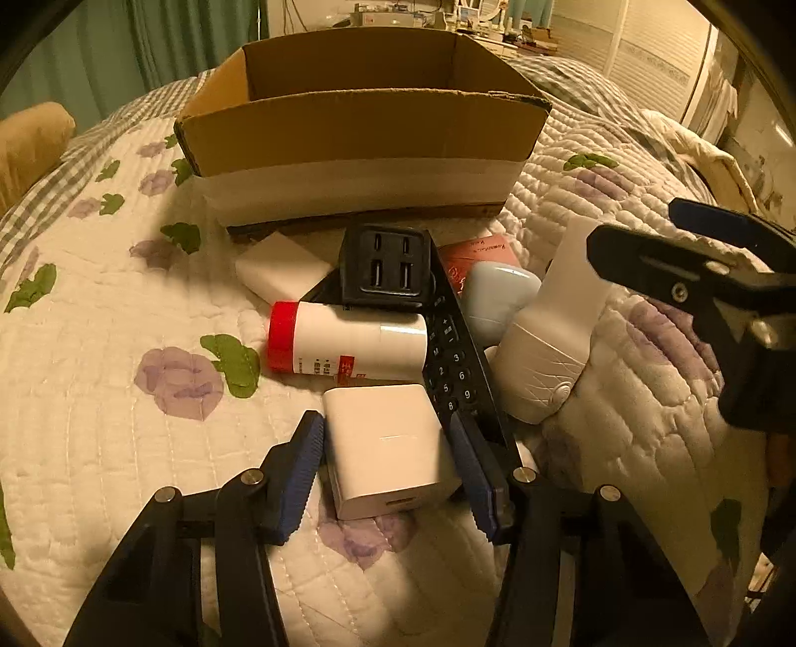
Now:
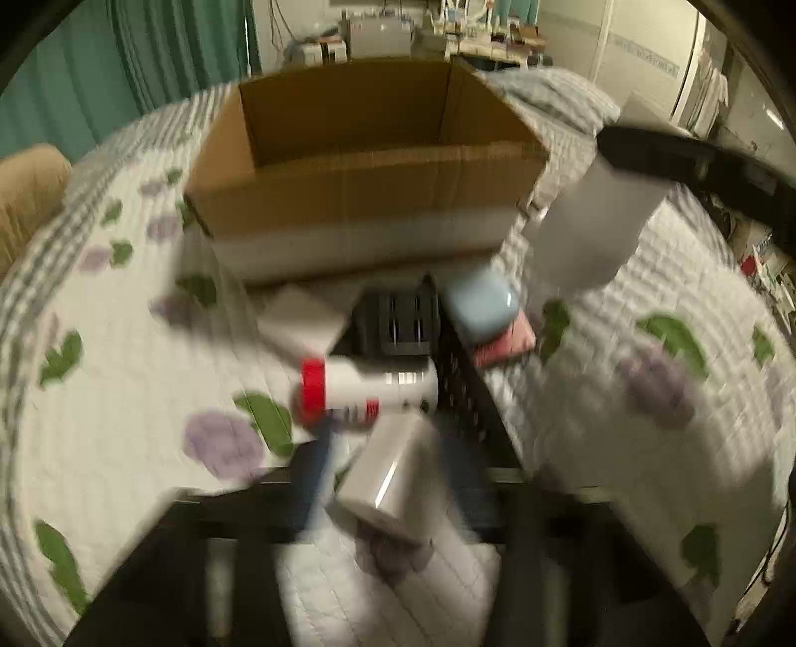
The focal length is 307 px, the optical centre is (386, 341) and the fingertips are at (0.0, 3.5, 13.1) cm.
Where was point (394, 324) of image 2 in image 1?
[378, 266]
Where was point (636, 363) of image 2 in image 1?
[650, 309]
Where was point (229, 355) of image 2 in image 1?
[204, 297]
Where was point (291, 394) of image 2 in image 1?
[263, 340]
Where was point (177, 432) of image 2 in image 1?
[133, 363]
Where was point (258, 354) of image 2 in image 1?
[234, 299]
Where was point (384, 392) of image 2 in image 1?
[363, 345]
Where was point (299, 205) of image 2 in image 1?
[291, 134]
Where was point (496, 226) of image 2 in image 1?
[496, 180]
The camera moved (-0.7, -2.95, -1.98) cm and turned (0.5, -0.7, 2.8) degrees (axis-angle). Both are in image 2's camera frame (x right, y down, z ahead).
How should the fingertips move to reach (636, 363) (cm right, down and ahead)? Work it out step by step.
Match in image 1: (650, 309)
Lens distortion: too large to triangulate
Depth: about 11.6 cm
Right of the camera: about 12.6 cm
Down from the camera: about 1.1 cm
Offset = (right, down, depth) - fingertips = (12.6, 1.1, 11.6) - (0.0, 3.5, 13.1) = (12.6, -2.4, -1.5) cm
Between the fingers? no
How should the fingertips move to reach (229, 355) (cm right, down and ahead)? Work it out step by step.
Match in image 1: (204, 297)
Lens distortion: too large to triangulate
Depth: about 18.5 cm
Right of the camera: about -10.4 cm
Down from the camera: about 0.9 cm
Offset = (right, down, depth) - fingertips = (-10.4, 0.9, 18.5) - (0.0, 3.5, 13.1) = (-10.4, -2.6, 5.4) cm
Between the fingers? no
